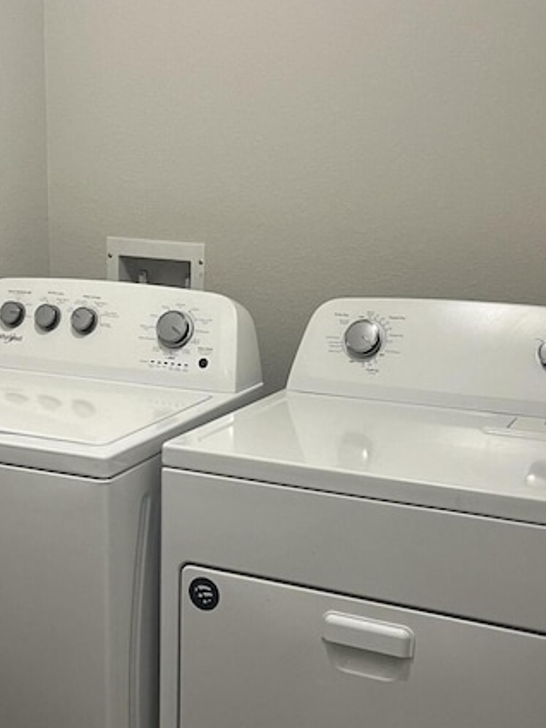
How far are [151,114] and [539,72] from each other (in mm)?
734

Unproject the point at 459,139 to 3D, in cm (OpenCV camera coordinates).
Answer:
(32, -38, 199)

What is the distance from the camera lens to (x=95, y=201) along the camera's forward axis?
7.52 ft

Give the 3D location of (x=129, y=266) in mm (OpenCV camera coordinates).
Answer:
(-297, -198, 2289)

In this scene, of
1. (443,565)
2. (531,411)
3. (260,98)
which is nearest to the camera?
(443,565)

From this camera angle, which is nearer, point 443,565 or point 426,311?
point 443,565

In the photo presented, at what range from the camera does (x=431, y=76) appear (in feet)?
6.55

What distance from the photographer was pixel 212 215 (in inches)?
86.3

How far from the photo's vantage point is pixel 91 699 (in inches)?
60.7

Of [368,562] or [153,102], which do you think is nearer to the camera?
[368,562]

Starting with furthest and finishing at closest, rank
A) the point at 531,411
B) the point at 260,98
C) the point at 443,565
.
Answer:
the point at 260,98, the point at 531,411, the point at 443,565

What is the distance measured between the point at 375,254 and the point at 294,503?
752 millimetres

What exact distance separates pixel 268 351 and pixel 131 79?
60 centimetres

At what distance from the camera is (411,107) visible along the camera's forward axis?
2016 mm

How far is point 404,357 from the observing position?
1868mm

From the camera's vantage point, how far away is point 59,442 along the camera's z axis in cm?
153

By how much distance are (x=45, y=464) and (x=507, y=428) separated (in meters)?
0.70

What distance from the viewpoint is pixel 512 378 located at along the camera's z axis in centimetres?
180

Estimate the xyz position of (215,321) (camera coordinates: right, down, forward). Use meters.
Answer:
(-0.10, -0.07, 1.92)

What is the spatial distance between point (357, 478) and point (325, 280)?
0.77m

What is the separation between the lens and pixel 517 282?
1983mm

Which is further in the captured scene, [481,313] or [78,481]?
[481,313]

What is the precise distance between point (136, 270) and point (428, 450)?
944 mm
